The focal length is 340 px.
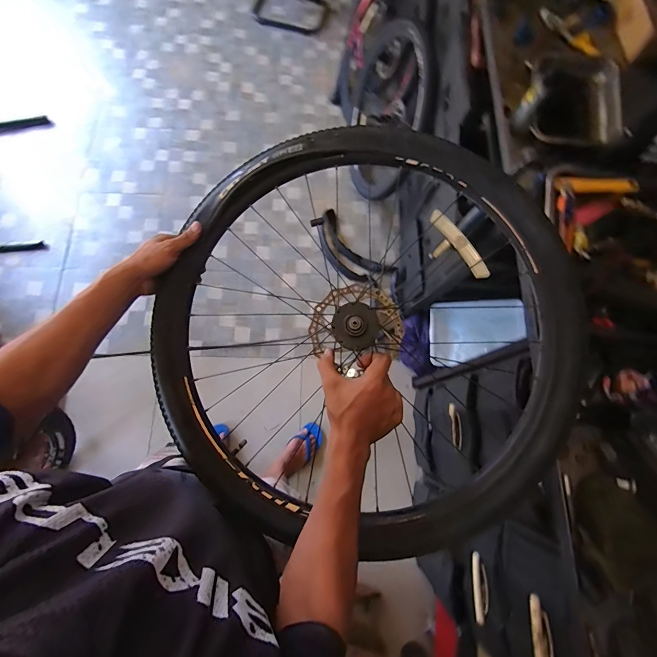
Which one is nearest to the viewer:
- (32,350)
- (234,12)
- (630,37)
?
(32,350)

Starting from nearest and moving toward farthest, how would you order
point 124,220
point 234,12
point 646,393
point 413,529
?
point 413,529, point 646,393, point 124,220, point 234,12

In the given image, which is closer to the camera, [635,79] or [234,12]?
[635,79]

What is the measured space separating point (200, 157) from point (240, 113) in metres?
0.334

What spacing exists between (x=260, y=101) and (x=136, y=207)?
2.843ft

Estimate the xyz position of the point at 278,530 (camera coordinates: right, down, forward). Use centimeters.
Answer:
(-6.9, 27.6, 46.2)

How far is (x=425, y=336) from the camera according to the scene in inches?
55.09

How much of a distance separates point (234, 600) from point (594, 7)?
1.460m

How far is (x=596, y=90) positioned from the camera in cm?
78.4

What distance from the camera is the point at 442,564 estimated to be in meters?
0.929

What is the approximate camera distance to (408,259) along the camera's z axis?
142.8cm

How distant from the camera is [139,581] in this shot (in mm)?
210

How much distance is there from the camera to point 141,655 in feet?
0.581

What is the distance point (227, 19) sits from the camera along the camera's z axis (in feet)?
6.769

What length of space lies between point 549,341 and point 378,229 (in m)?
1.301

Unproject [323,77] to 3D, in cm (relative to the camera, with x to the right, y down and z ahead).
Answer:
(-2.9, -144.8, 194.7)

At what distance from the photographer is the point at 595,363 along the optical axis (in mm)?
601

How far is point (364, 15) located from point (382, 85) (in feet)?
0.971

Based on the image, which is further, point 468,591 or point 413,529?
point 468,591

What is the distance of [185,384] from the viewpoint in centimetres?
52.4

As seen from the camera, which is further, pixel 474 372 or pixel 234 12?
pixel 234 12

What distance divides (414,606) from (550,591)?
844 millimetres

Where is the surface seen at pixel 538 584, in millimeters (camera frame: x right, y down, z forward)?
(399, 488, 644)
